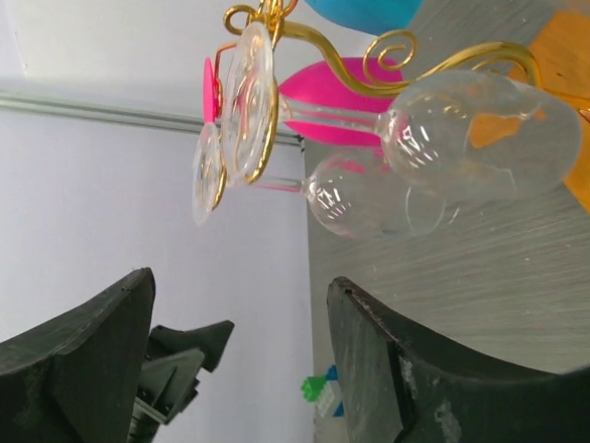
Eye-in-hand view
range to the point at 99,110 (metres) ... 0.906
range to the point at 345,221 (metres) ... 0.317
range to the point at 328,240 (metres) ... 0.870
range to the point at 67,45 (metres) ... 0.727
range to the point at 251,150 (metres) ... 0.200
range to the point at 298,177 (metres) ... 1.087
